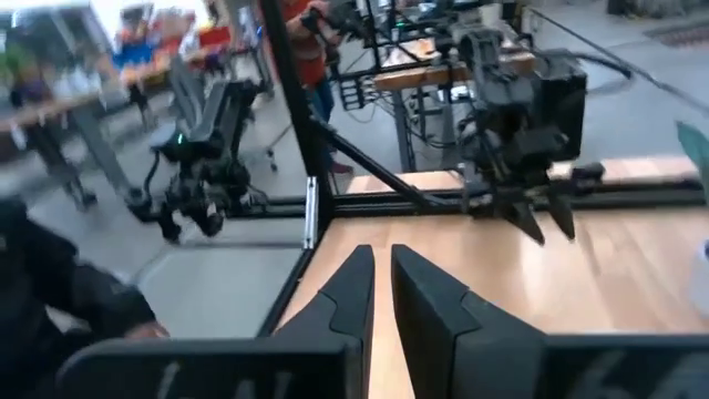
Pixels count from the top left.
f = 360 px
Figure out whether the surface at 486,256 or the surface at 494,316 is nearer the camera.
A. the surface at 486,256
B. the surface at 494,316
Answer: B
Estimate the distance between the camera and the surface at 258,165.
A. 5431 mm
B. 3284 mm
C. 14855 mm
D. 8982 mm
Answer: B
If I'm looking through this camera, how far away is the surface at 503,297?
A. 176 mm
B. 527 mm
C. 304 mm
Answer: B
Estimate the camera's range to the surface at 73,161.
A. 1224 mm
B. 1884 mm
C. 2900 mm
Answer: C
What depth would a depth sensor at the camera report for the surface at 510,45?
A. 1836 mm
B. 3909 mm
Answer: A
